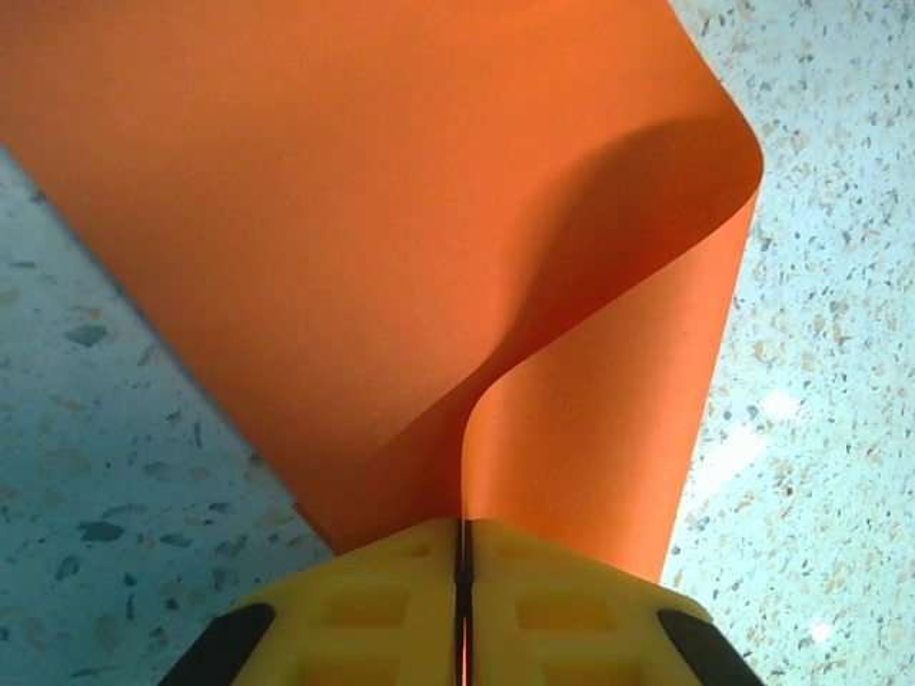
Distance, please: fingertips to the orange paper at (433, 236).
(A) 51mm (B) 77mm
A

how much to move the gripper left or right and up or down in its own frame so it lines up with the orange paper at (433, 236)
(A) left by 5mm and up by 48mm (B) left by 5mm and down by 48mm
A

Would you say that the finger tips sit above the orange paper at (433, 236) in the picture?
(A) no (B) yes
A

